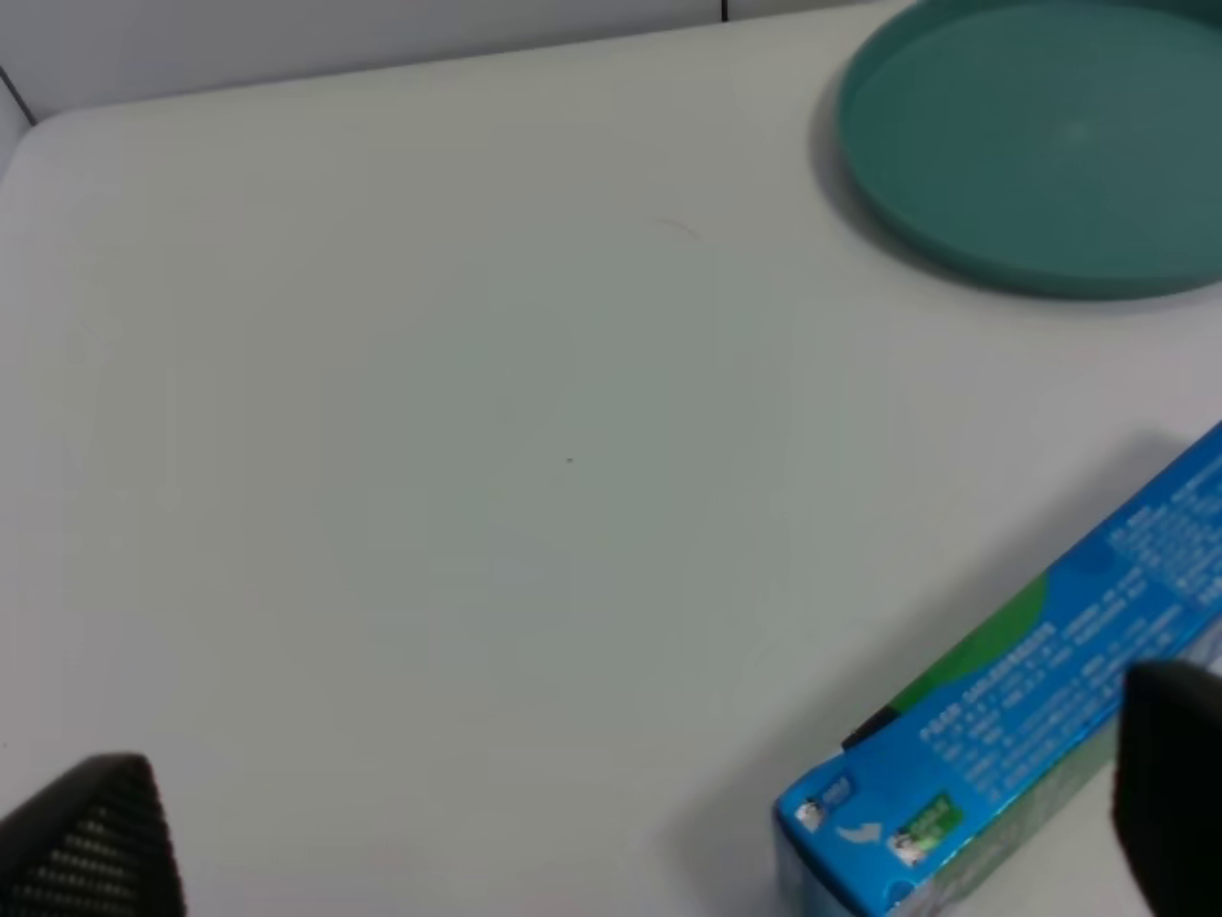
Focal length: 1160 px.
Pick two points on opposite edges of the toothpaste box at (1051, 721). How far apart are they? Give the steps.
Physical size ≈ 5.8 cm
Edges: (974, 631), (1095, 772)
Size in the image = √((1095 - 974)² + (772 - 631)²) = 186 px
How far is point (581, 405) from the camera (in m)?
0.496
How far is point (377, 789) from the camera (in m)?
0.394
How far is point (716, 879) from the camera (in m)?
0.363
